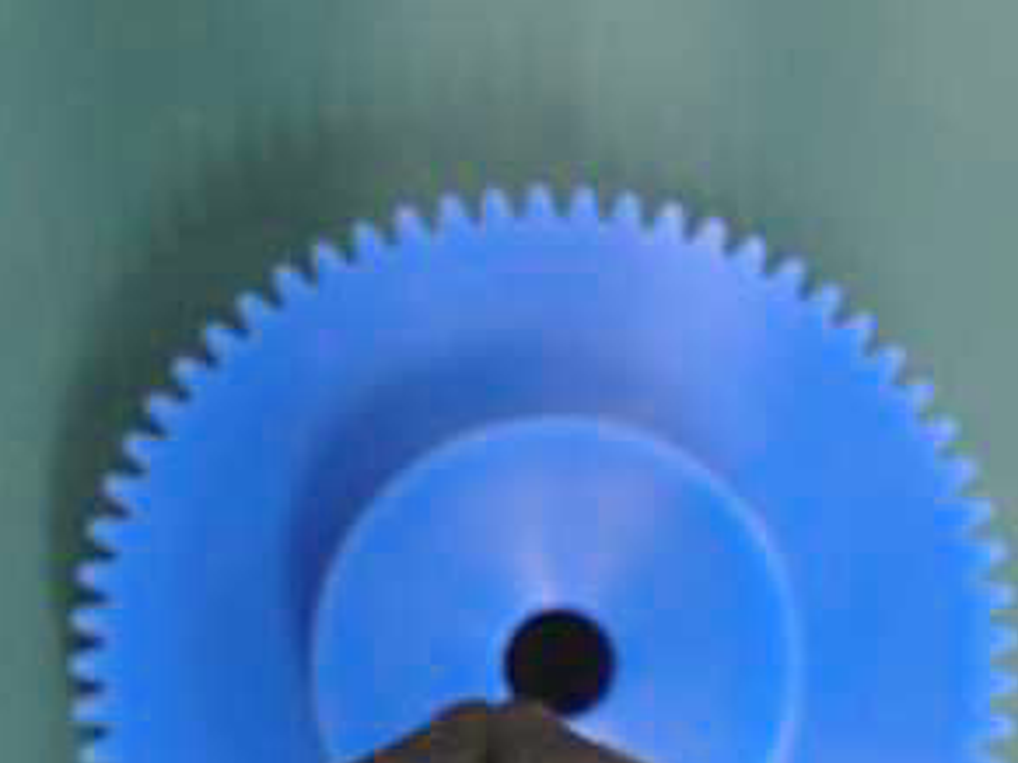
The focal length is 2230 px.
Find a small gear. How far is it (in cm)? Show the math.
Position in the image: (571, 456)
Edge pixels: (97, 519), (998, 560)
Span in pixels = √((998 − 97)² + (560 − 519)²) = 902 px
Real span ≈ 10.0 cm
Distance from the camera = focal length × real span ÷ span in pixels = 2230 × 10.0 ÷ 902 = 24.7 cm
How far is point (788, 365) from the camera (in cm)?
24.9
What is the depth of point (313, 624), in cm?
24.3
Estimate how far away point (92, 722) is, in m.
0.24
